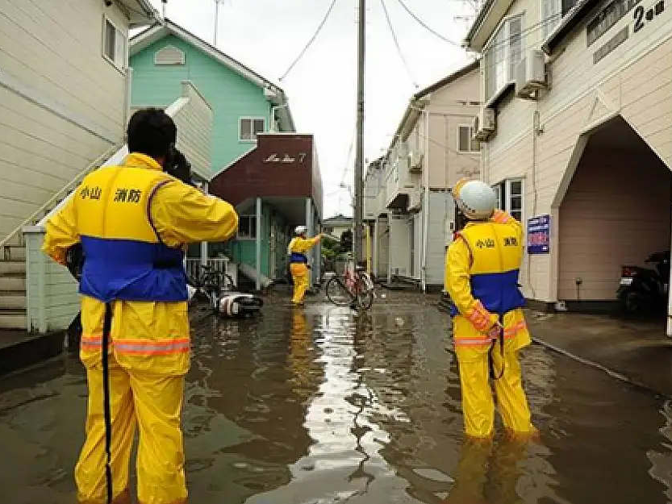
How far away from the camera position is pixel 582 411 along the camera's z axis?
475 cm

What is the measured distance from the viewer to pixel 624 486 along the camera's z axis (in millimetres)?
3197

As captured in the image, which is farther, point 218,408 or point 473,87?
point 473,87

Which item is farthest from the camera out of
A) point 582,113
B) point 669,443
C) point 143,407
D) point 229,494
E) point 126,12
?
point 126,12

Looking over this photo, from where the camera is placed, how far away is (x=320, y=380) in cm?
593

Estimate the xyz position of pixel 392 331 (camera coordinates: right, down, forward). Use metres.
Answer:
(0.95, 1.34, 9.58)

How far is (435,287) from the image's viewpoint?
19.4 metres

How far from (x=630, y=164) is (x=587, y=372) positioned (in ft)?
21.1

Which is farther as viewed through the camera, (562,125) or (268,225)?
(268,225)

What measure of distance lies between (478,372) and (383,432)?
39.6 inches

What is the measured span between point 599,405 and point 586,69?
640 centimetres

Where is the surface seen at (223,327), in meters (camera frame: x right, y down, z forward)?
(-1.90, 1.29, 9.88)

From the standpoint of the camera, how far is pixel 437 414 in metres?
4.73

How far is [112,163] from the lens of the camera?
8.26m

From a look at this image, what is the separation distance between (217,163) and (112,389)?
19.5 metres

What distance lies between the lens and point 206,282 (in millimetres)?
12398

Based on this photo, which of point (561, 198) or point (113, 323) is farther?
point (561, 198)

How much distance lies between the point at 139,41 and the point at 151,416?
20.6m

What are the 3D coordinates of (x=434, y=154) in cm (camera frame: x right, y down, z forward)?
(346, -343, 2002)

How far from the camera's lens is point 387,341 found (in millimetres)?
8544

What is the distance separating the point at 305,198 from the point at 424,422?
1354 cm

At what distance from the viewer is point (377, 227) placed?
35511 millimetres

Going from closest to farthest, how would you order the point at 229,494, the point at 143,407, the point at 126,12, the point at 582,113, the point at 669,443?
the point at 143,407
the point at 229,494
the point at 669,443
the point at 582,113
the point at 126,12
